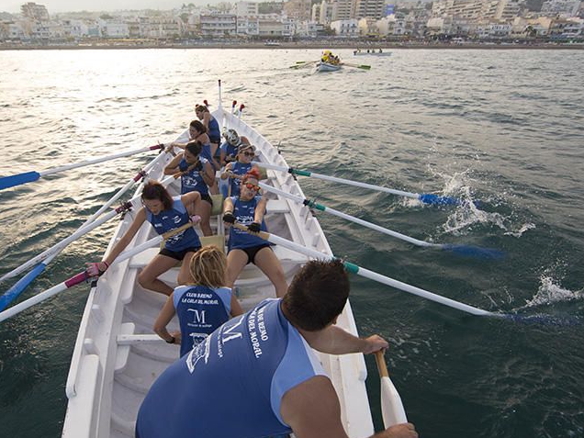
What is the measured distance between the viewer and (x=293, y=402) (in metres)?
1.63

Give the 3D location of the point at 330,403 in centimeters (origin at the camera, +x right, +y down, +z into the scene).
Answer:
(16, 83, 167)

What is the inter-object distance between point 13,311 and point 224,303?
2618 mm

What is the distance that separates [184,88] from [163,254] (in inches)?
1291

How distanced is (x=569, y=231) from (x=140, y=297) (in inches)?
370

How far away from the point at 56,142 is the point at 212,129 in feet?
34.5

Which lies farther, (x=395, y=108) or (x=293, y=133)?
(x=395, y=108)

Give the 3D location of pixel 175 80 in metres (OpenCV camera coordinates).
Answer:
(-12.95, -15.30, 40.54)

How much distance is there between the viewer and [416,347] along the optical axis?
5767 millimetres

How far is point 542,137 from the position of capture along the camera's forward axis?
17642 mm

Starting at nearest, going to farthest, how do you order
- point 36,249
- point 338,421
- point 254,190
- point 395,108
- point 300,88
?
point 338,421 < point 254,190 < point 36,249 < point 395,108 < point 300,88

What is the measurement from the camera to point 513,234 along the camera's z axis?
9.05 m

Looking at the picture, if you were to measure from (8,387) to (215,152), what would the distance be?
6614 mm

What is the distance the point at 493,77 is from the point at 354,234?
3925cm

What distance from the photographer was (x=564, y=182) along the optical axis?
1251cm

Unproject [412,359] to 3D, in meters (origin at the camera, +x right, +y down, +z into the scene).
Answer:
(1.70, 2.03, 5.55)

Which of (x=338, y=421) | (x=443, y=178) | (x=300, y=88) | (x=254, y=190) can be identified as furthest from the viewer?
(x=300, y=88)

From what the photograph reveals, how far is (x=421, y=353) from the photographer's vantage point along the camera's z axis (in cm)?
565

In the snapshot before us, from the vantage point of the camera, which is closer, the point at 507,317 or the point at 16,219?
the point at 507,317

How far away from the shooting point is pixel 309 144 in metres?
16.9

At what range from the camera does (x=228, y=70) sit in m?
50.8

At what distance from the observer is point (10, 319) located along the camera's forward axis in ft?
18.0

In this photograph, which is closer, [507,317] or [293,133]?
[507,317]
